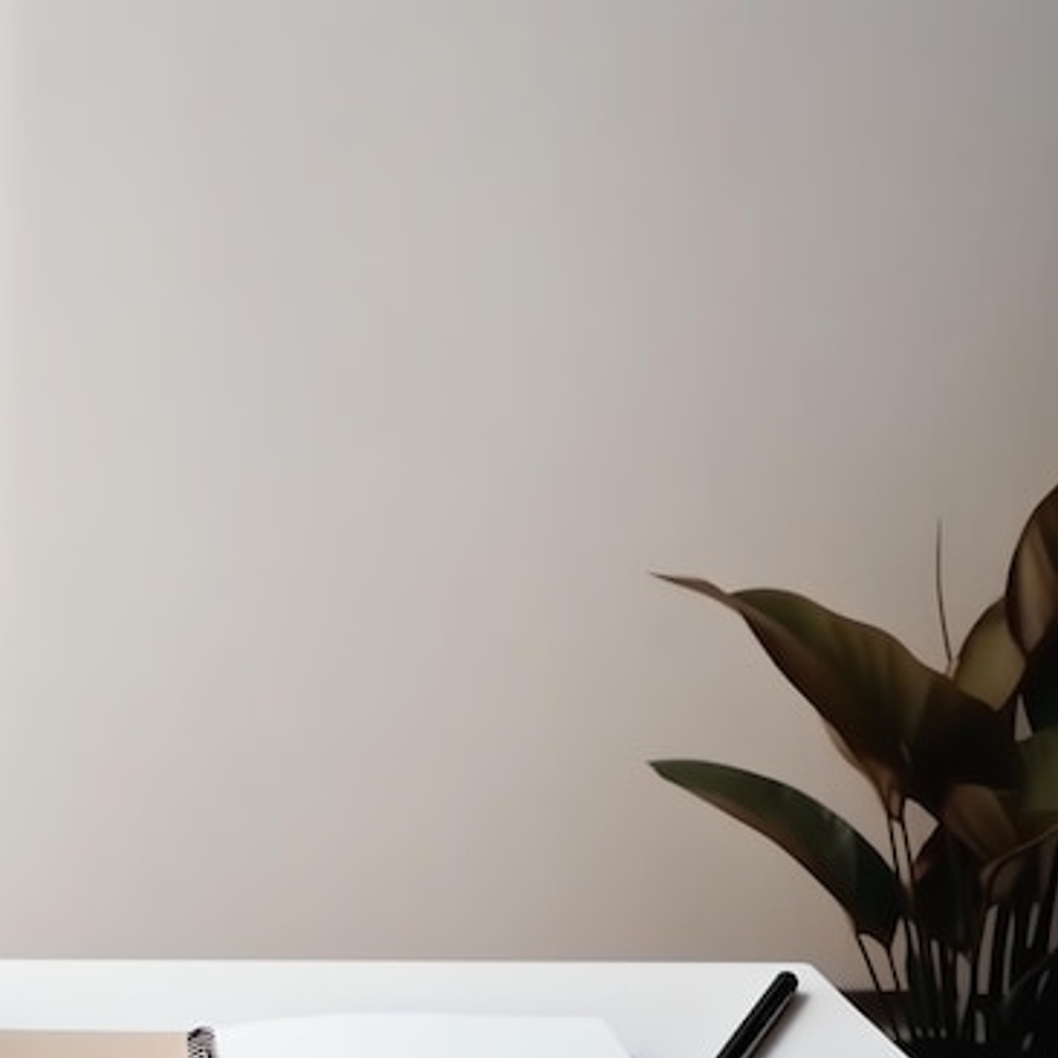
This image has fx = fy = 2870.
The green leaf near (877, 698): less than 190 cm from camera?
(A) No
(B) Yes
B
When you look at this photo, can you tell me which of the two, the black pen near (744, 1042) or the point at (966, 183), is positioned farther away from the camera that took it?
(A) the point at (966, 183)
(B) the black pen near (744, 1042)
A
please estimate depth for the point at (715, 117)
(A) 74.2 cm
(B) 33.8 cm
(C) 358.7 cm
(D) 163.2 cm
D
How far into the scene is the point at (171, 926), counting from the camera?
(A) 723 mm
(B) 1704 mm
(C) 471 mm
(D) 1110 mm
B
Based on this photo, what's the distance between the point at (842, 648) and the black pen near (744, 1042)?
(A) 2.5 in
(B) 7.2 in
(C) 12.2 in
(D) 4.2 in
C
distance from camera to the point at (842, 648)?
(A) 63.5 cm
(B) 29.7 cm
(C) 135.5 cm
C
